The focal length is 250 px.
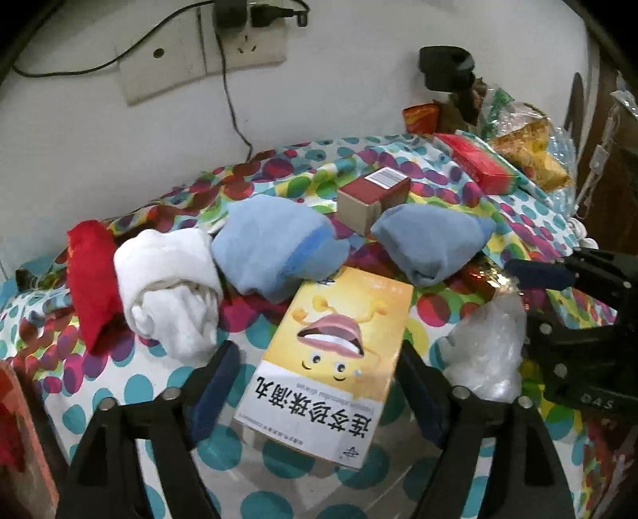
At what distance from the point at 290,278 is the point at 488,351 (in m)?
0.10

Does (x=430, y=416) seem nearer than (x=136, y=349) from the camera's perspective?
Yes

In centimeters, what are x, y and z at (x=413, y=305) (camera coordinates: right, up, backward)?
(5.9, -1.8, -13.8)

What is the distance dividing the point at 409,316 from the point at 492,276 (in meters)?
0.06

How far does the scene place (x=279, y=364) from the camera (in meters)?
0.09

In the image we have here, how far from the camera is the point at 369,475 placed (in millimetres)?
82

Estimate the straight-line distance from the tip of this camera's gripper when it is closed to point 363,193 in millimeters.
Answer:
101

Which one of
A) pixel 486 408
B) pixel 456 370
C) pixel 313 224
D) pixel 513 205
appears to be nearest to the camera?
pixel 486 408

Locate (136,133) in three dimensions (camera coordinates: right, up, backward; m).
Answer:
(-0.181, 0.144, -0.168)

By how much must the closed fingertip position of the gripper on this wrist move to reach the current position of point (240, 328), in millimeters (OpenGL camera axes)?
(-42, 5, -1)

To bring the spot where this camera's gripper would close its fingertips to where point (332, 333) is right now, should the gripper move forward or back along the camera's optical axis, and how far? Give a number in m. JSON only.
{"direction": "back", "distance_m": 0.033}

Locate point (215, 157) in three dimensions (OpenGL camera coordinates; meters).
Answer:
(-0.112, 0.132, -0.237)

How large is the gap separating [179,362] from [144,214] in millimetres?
145

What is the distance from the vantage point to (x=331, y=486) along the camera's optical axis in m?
0.08

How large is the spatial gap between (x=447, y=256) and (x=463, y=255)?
0.56 inches

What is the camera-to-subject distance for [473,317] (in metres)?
0.10

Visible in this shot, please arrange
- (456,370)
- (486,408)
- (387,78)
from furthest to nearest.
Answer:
(387,78) → (456,370) → (486,408)

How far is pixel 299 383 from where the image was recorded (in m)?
0.08

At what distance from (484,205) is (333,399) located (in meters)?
0.21

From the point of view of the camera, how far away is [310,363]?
0.293ft

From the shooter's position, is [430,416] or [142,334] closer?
[430,416]

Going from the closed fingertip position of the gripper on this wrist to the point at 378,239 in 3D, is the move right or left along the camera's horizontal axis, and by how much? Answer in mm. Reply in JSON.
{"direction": "right", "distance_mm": 38}

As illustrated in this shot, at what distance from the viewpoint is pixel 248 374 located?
0.12 m

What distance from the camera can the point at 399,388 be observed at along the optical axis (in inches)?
4.25

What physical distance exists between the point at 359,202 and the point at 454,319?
0.316ft

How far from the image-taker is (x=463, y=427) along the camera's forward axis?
5.3 centimetres

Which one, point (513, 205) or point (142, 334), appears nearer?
point (142, 334)
